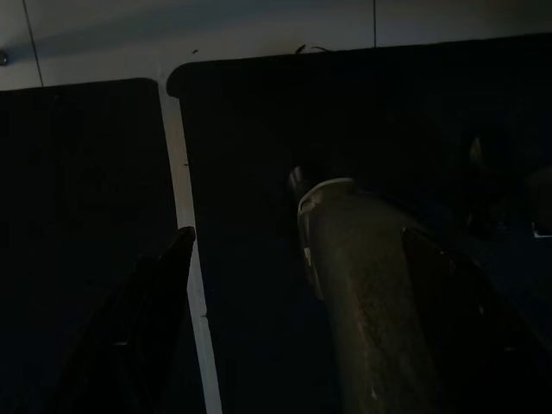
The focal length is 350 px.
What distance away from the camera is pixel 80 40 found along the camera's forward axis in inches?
19.27

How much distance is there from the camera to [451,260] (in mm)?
82

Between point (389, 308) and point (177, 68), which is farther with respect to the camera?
point (177, 68)

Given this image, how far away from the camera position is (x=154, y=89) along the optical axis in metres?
0.499

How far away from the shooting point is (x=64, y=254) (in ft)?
1.804

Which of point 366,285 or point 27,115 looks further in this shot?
point 27,115

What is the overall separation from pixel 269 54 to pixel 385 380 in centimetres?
47.8

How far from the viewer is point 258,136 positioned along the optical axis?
0.511 meters

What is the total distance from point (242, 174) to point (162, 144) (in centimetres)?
12.7

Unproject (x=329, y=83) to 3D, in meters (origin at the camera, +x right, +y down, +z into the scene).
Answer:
(0.079, -0.179, 0.498)

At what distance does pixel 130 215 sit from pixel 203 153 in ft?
0.497

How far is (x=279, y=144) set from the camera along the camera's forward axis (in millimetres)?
513

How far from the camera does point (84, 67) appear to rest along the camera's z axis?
19.52 inches

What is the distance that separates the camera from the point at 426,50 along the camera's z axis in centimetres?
49.2

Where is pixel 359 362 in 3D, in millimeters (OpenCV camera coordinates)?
(25, 45, 100)

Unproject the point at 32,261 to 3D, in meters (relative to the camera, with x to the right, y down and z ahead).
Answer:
(-0.390, 0.088, 0.553)

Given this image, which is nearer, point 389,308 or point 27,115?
point 389,308

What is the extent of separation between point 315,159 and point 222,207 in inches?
6.22

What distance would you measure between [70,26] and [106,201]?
0.831 ft

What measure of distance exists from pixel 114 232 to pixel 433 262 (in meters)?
0.540

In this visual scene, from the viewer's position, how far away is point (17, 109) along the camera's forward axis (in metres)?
0.510
